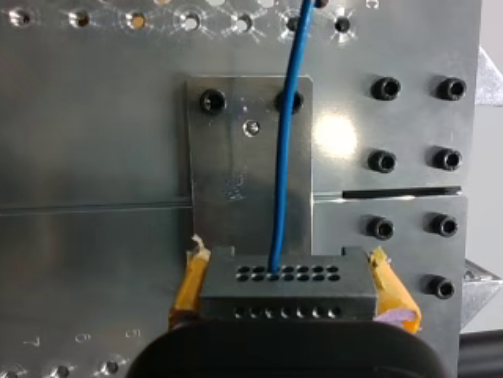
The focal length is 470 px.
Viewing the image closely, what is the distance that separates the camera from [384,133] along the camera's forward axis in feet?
0.66

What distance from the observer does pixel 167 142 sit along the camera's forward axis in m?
0.19

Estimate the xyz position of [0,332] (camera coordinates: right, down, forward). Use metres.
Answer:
(-0.100, 0.058, 0.195)

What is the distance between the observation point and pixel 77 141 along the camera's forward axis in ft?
0.61

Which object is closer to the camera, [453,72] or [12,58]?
[12,58]

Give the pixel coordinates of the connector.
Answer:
(286, 293)

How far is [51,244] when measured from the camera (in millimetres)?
191

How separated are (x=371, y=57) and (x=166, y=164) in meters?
0.10

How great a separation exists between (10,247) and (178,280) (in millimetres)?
65

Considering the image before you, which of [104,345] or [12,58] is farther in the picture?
[104,345]

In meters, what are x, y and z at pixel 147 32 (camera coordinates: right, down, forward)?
(-0.039, -0.059, 0.183)

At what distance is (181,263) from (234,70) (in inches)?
3.22

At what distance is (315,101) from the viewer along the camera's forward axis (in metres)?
0.20

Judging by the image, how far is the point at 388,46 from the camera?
19.5 centimetres

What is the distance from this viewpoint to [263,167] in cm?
19.2

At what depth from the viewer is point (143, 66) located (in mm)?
185
